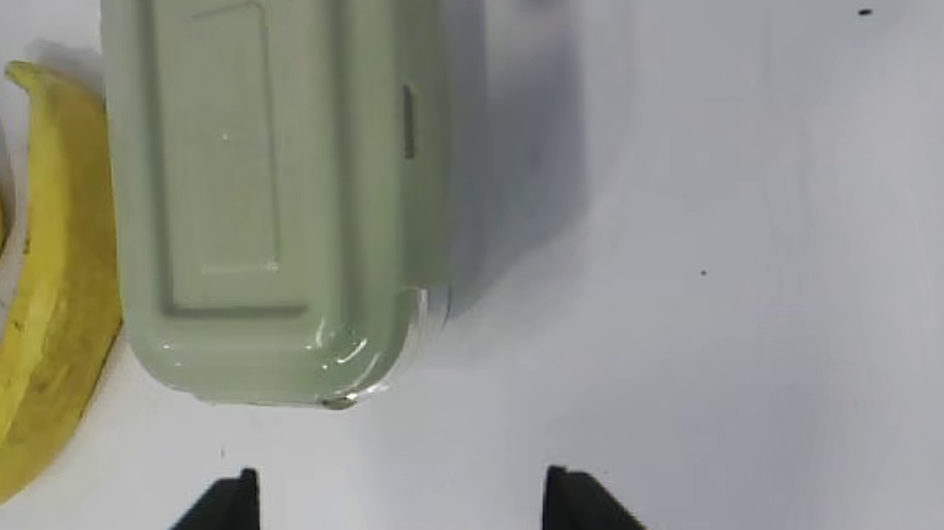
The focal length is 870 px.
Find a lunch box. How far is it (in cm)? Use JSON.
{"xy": [273, 168], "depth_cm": 22.9}
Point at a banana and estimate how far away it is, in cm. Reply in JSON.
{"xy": [48, 301], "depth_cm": 31.4}
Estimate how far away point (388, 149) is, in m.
0.21
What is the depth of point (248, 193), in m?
0.23
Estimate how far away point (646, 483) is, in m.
0.25
